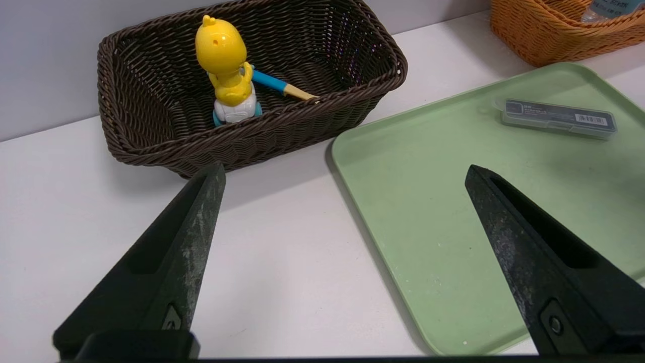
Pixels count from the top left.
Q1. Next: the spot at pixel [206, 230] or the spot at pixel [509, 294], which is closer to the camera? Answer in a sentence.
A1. Out of the spot at pixel [206, 230] and the spot at pixel [509, 294], closest to the camera is the spot at pixel [206, 230].

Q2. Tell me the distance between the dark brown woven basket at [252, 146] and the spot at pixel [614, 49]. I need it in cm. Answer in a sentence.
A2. The estimated distance from the spot at pixel [614, 49] to the dark brown woven basket at [252, 146] is 53.5 centimetres.

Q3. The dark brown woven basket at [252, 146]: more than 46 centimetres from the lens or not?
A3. no

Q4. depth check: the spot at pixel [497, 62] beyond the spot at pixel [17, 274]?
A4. yes

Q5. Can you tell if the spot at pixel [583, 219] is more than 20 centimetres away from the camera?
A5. yes

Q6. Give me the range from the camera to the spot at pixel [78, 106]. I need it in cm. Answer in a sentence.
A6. The depth at the spot at pixel [78, 106] is 43.1 centimetres.

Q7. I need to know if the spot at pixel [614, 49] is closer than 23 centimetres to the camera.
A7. no

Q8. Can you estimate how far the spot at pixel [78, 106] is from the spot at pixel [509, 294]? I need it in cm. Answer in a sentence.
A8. The distance of the spot at pixel [509, 294] from the spot at pixel [78, 106] is about 55.7 centimetres.

